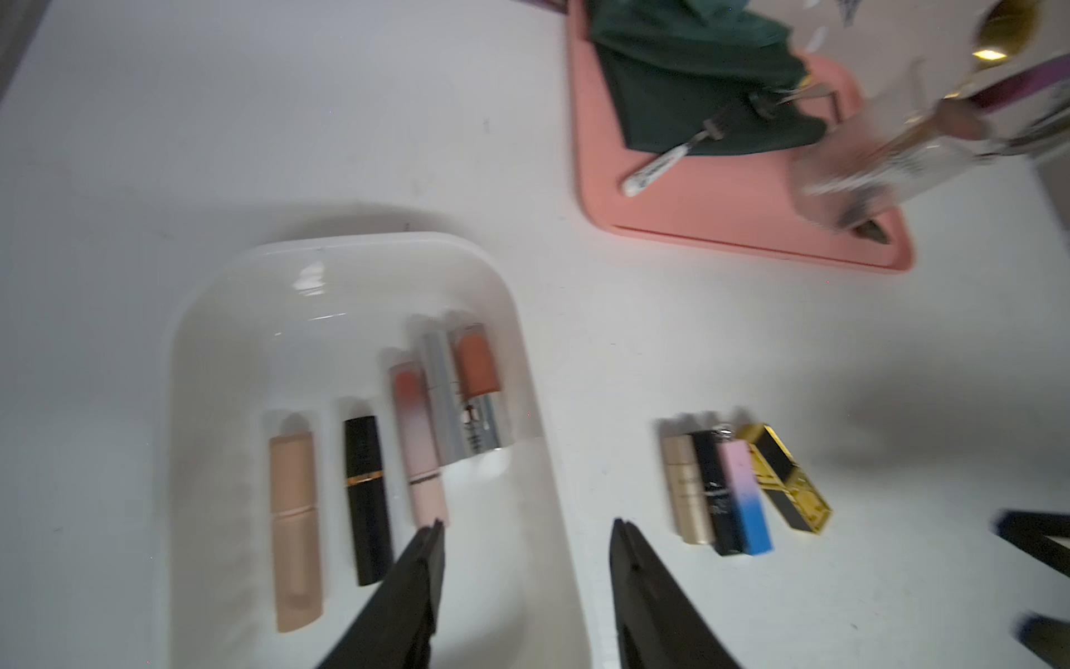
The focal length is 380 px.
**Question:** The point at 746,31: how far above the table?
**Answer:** approximately 2.5 cm

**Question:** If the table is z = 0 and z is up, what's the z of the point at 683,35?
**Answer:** approximately 1.9 cm

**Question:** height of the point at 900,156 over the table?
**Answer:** approximately 8.8 cm

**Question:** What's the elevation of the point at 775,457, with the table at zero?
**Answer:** approximately 2.3 cm

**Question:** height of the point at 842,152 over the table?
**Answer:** approximately 5.4 cm

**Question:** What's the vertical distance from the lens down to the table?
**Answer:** approximately 25.2 cm

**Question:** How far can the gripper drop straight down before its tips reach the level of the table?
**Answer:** approximately 14.9 cm

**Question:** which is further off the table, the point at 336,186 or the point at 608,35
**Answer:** the point at 608,35

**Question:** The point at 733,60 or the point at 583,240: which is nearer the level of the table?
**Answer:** the point at 583,240

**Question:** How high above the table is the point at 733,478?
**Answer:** approximately 2.0 cm

